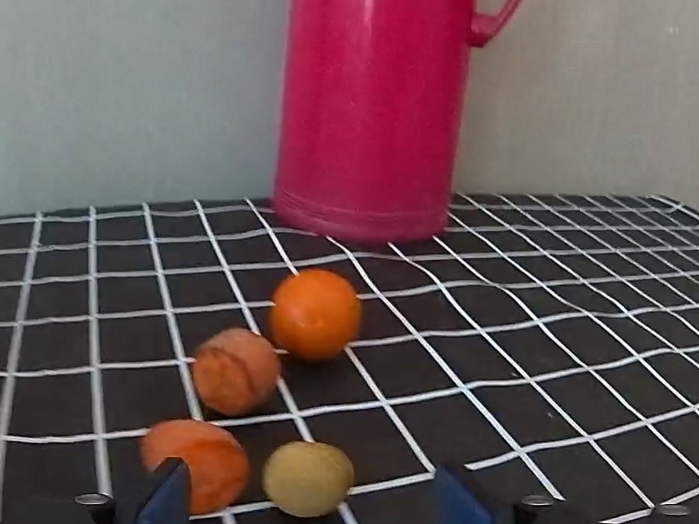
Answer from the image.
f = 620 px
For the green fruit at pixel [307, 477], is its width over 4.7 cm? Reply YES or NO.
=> NO.
